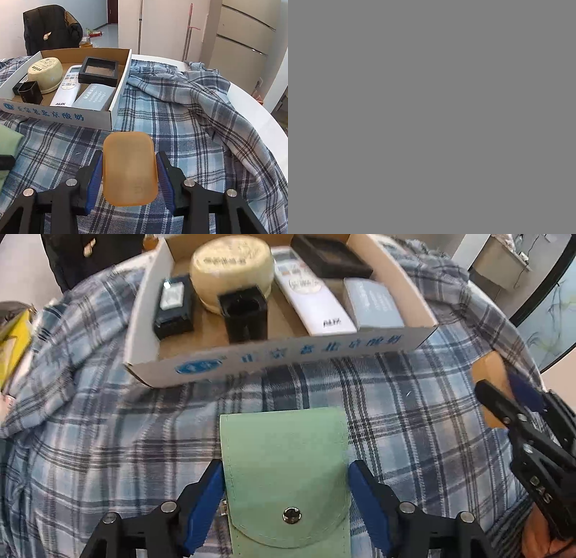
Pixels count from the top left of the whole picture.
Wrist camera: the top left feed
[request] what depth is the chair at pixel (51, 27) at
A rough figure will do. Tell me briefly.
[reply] Depth: 1011 mm.
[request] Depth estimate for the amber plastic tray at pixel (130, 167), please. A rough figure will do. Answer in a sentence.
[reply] I'd say 108 mm.
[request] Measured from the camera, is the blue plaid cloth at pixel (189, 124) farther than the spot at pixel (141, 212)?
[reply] Yes
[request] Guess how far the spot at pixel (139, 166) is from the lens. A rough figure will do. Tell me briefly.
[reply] Estimated at 109 mm.
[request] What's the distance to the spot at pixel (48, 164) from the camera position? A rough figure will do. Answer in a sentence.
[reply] It's roughly 146 mm from the lens.
